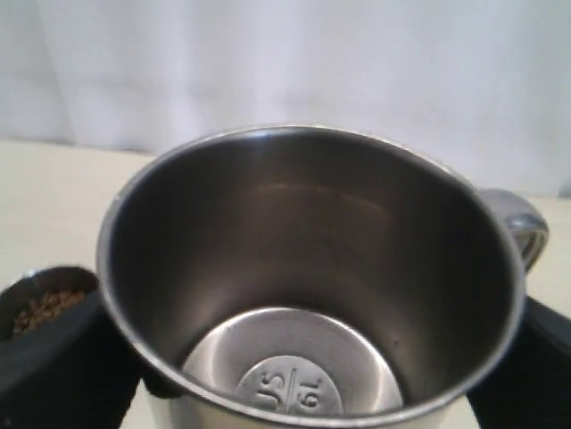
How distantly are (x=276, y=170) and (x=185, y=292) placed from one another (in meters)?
0.04

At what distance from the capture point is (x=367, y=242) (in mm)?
131

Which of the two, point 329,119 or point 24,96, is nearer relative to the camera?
point 329,119

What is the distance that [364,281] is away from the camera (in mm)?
136

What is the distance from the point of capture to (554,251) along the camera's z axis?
528mm

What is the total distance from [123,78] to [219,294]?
0.53 metres

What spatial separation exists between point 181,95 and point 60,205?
21.1 centimetres

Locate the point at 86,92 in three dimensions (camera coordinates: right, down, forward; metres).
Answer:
(-0.275, -0.145, 0.614)

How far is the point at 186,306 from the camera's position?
12.7 centimetres

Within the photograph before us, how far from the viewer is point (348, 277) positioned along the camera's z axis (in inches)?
5.49

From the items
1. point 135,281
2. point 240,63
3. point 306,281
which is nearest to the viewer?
point 135,281

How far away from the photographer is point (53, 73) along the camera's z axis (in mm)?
602

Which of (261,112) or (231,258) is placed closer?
(231,258)

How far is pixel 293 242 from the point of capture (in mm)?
138

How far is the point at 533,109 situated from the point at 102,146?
23.36 inches

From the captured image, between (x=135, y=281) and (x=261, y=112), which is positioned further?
(x=261, y=112)

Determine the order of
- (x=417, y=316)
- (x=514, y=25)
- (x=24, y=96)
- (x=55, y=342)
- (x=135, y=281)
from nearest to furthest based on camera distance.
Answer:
1. (x=55, y=342)
2. (x=135, y=281)
3. (x=417, y=316)
4. (x=514, y=25)
5. (x=24, y=96)

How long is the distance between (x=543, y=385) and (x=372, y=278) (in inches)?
2.29

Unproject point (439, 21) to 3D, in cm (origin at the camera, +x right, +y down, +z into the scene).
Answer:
(16.6, -18.9, 47.8)

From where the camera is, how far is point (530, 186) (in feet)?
1.96

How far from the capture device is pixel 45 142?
2.259ft

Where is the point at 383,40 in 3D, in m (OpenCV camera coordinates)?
(0.111, -0.177, 0.500)
